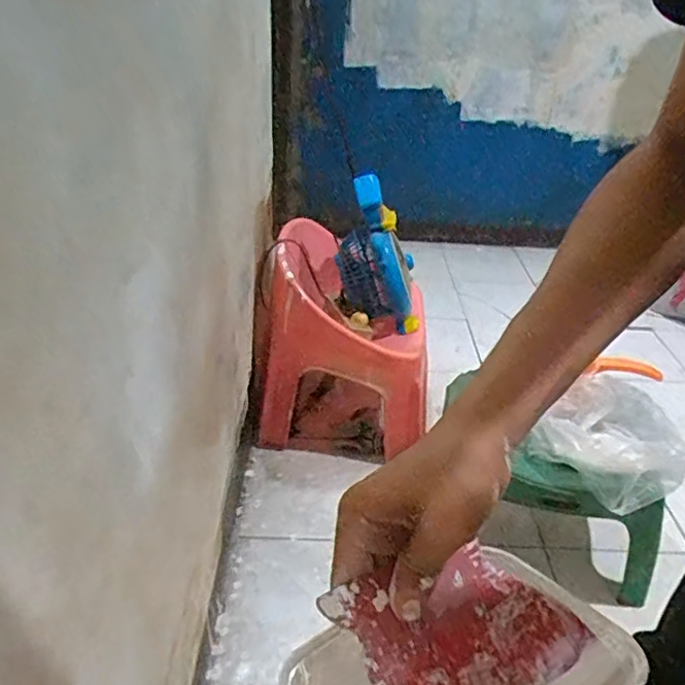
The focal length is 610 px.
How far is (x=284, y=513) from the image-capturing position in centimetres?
118.4

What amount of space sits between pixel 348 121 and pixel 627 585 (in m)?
1.54

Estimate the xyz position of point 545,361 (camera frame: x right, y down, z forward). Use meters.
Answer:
(0.120, 0.011, 0.361)

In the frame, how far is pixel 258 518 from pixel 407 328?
0.49 m

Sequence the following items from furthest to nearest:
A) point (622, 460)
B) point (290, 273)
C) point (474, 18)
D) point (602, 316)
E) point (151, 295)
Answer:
point (474, 18), point (290, 273), point (622, 460), point (151, 295), point (602, 316)

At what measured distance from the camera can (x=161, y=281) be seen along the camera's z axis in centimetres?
59.7

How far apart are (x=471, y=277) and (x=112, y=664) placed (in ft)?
5.85

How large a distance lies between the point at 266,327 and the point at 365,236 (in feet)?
0.96

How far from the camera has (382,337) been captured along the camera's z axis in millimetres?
1261

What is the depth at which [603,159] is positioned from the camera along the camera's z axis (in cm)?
214.3

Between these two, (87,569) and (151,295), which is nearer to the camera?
(87,569)

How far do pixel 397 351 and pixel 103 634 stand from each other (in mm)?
862

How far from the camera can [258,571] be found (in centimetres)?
108.2

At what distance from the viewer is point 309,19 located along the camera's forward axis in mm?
1850

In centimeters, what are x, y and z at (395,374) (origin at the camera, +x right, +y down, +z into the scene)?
(11.0, 6.7, 127.6)

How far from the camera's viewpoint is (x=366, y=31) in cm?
196.3

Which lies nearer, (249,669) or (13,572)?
(13,572)

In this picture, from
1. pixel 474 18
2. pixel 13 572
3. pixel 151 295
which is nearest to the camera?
pixel 13 572

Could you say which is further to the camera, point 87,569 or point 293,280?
point 293,280

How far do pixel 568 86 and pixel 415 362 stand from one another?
1.32 m

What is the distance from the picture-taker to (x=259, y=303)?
1186 mm

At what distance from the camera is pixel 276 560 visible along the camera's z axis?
43.35 inches

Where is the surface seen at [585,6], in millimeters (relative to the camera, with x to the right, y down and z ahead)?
(759, -1048, 1912)
